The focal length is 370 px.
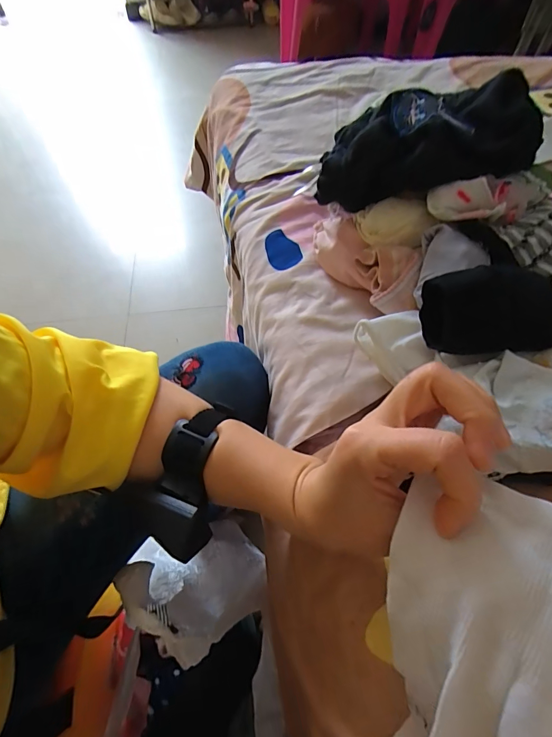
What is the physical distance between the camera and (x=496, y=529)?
0.172m

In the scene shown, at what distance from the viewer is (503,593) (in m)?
0.160

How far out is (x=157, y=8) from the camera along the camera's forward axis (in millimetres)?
1809

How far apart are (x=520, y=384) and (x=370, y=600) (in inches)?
6.82

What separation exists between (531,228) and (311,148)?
337mm

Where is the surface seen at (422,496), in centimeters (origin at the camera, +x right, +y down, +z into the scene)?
(7.2, 6.2, 19.0)

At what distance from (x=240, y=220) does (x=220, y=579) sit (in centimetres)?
48.1

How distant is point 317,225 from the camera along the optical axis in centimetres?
40.8

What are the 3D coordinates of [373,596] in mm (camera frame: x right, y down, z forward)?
(63, 149, 258)

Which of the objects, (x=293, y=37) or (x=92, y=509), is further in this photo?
(x=293, y=37)

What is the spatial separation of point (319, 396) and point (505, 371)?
139mm

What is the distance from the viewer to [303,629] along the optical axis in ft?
0.924

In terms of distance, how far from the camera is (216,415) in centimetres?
29.6

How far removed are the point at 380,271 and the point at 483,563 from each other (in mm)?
260

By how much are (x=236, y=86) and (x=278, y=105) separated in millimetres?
102

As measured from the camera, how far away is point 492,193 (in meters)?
0.296

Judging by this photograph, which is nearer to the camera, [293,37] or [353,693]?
[353,693]

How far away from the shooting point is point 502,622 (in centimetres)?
15.9

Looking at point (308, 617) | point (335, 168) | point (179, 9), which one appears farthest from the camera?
point (179, 9)

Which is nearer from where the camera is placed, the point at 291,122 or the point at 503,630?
the point at 503,630

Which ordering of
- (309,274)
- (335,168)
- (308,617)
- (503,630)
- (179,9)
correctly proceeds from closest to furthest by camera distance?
(503,630) < (308,617) < (335,168) < (309,274) < (179,9)

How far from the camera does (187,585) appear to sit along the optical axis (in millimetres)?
443

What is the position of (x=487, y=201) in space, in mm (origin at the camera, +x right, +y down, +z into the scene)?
(169, -135, 299)
